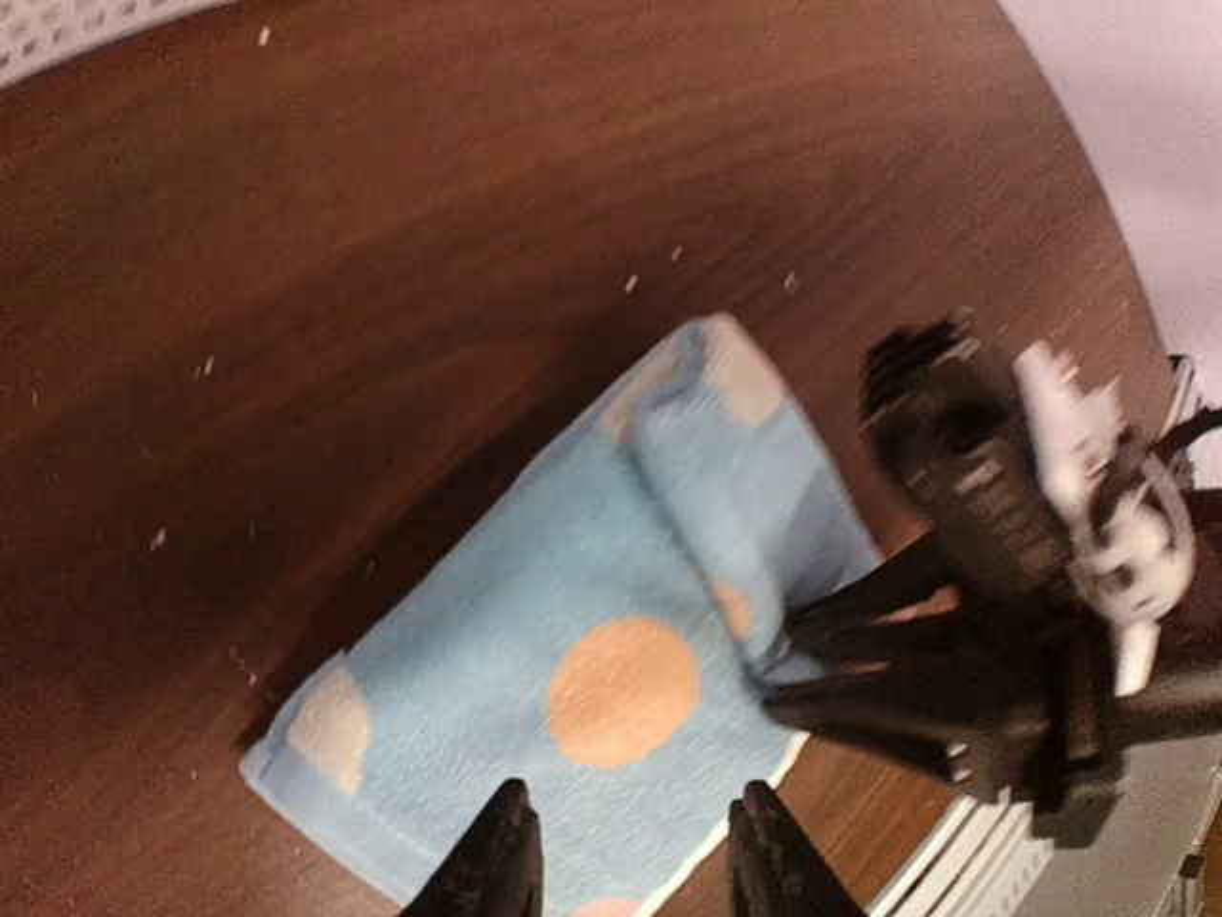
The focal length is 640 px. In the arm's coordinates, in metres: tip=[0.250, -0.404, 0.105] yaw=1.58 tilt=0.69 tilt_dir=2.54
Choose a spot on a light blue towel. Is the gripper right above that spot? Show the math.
Light blue towel: pixel (573, 650)
Going straight down, the gripper lands at: (514, 713)
Gap right in the picture ≈ 0.016 m
Gap up in the picture ≈ 0.017 m
Picture right, in the arm's axes = (cos(yaw), sin(yaw)) = (cos(1.58), sin(1.58)) = (-0.009, 1.000)
Picture up, in the arm's axes = (-sin(yaw), cos(yaw)) = (-1.000, -0.009)
Move = gap right * picture right + gap up * picture up = 0.016 * (-0.009, 1.000) + 0.017 * (-1.000, -0.009) = (-0.017, 0.016) m
Goal = tip + move = (0.250, -0.404) + (-0.017, 0.016) = (0.233, -0.388) m
Distance to move = sqrt((-0.017)^2 + 0.016^2) = 0.023 m
Lined up (within 0.02 m)? 0.023 >= 0.02, so no
